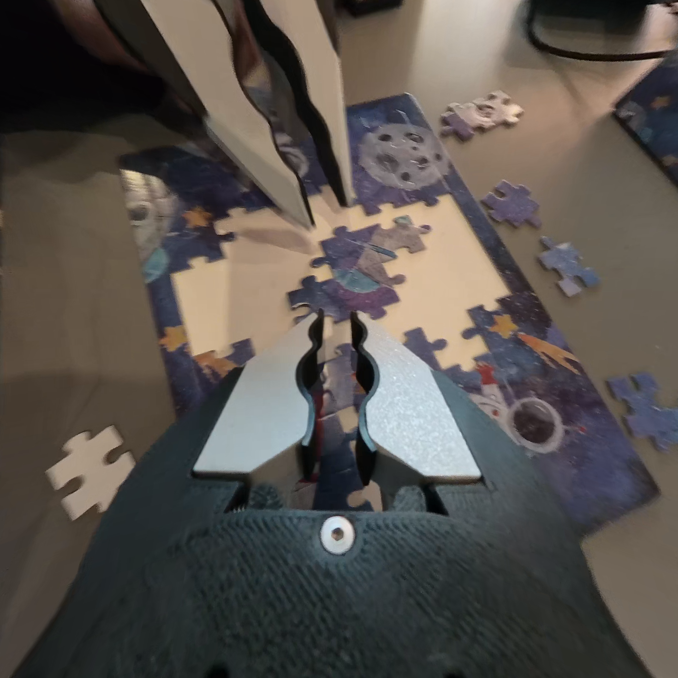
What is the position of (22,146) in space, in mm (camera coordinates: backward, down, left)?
(-189, -128, 211)

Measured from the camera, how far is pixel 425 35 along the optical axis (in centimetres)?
24.5

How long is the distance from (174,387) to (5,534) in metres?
0.090

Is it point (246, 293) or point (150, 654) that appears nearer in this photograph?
point (150, 654)

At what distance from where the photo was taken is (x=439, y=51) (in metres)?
0.240

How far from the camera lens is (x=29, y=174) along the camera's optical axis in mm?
183

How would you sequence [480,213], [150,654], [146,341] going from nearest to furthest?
[150,654] < [146,341] < [480,213]

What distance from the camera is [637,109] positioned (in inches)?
8.42

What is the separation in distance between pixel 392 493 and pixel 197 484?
4.7 cm

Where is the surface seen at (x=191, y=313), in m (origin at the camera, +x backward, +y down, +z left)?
(-0.161, -0.015, 0.083)

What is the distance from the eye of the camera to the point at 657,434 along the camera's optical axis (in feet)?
0.502

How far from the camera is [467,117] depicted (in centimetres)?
21.7

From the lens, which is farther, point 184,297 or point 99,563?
point 184,297

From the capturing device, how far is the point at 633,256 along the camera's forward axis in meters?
0.188

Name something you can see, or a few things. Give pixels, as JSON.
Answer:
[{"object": "black cable", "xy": [588, 56]}]

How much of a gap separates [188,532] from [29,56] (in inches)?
12.37

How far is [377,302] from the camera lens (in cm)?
16.9
